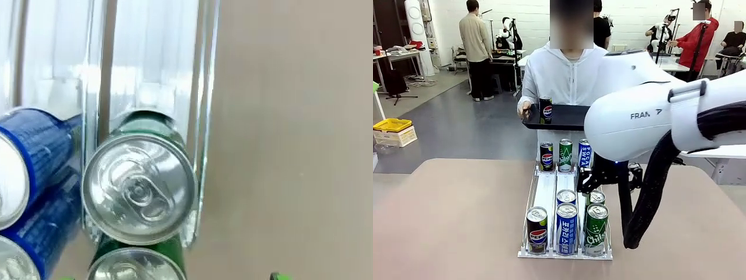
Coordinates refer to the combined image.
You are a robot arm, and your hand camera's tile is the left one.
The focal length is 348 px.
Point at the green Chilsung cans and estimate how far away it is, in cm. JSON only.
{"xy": [139, 187], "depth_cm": 15.1}
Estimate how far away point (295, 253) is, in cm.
32.9
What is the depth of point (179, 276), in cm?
16.7
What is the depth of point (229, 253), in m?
0.32
